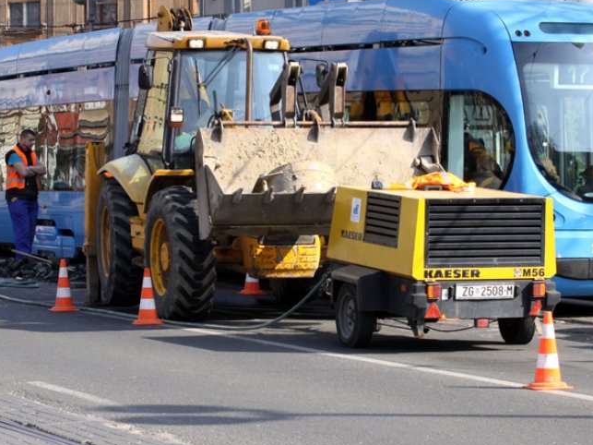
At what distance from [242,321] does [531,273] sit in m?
3.94

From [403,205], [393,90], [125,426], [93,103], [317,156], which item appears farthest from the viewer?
[93,103]

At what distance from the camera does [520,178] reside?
16.5 meters

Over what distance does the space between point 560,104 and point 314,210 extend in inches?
147

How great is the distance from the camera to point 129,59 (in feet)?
74.8

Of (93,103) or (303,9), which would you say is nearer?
(303,9)

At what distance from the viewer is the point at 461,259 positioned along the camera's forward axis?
1253 cm

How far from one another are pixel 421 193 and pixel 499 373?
6.29ft

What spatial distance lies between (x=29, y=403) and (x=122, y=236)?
22.0 feet

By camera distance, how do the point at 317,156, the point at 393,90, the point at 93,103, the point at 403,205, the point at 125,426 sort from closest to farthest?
1. the point at 125,426
2. the point at 403,205
3. the point at 317,156
4. the point at 393,90
5. the point at 93,103

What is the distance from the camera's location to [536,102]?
16.6 meters

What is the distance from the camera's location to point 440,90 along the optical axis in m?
17.3

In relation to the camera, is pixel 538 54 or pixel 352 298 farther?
pixel 538 54

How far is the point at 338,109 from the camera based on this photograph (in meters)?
15.6

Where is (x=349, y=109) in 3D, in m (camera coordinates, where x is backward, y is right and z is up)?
(-18.71, 0.66, 1.39)

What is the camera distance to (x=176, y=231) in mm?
14844

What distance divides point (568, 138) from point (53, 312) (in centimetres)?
597

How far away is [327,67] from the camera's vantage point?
16114 millimetres

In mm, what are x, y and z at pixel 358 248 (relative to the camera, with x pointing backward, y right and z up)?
(-13244, 538, -229)

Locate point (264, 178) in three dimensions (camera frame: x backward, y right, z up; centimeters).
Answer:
(-1447, -31, 42)

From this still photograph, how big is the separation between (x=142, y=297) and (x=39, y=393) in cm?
448

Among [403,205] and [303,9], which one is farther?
[303,9]

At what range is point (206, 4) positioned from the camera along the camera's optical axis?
152ft
